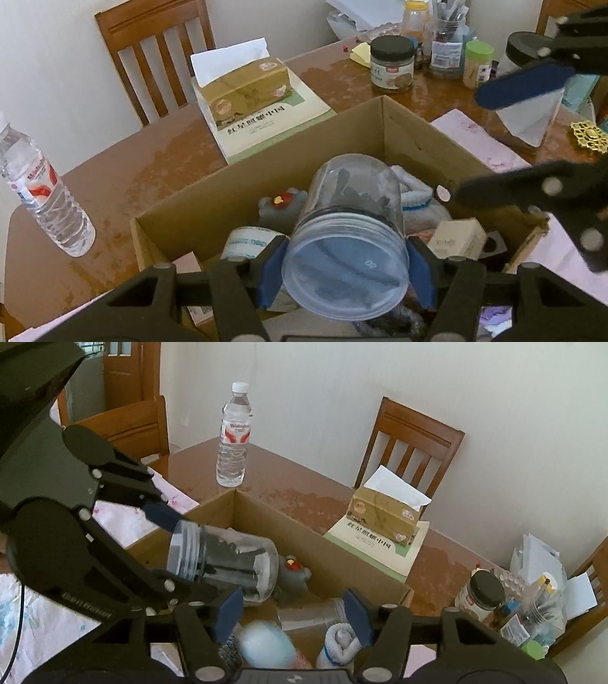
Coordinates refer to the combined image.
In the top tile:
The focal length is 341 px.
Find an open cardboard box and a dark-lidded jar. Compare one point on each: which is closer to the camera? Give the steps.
Open cardboard box: pixel (260, 185), depth ~ 32.9 cm
Dark-lidded jar: pixel (392, 63), depth ~ 50.6 cm
Depths: 32.9 < 50.6
Answer: open cardboard box
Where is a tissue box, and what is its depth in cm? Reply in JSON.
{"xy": [242, 83], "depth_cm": 45.8}
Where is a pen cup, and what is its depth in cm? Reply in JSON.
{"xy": [448, 43], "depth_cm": 51.9}
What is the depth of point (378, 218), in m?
0.14
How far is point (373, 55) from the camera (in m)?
0.51
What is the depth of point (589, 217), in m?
0.09
